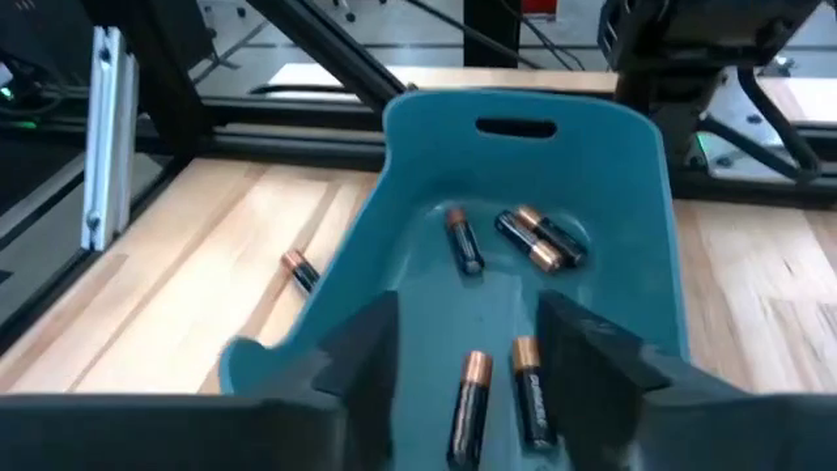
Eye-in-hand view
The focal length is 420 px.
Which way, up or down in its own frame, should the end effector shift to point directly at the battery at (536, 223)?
down
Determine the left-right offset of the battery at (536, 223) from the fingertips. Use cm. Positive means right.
+5.7
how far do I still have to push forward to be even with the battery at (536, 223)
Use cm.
14.7
